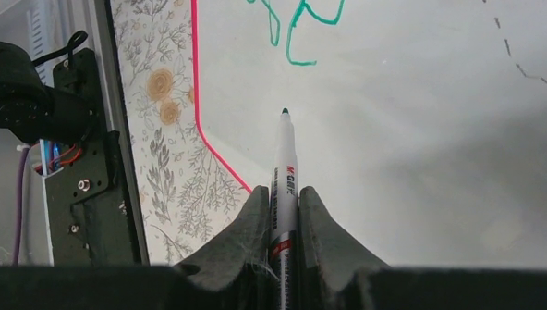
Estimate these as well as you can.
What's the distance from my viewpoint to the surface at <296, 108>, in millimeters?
About 266 mm.
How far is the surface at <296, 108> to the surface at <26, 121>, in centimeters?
About 32.1 cm.
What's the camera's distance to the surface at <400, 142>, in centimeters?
About 20.7 cm.
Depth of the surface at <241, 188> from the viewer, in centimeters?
About 41.7 cm.
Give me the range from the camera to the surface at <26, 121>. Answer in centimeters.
About 42.8 cm.
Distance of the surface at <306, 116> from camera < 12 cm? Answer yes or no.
No.
